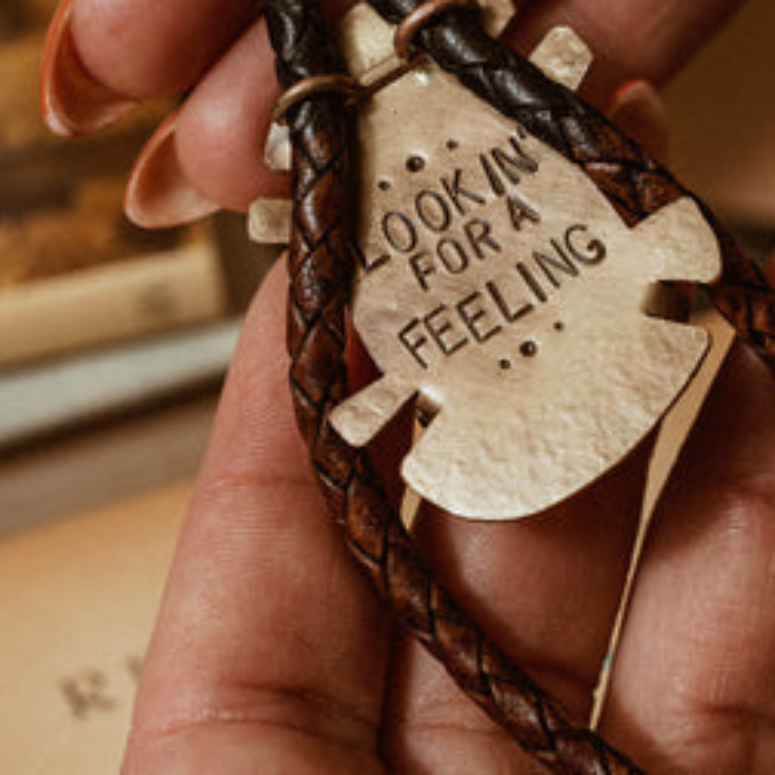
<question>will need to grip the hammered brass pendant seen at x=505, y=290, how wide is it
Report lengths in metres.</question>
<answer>Something like 0.042 meters.</answer>
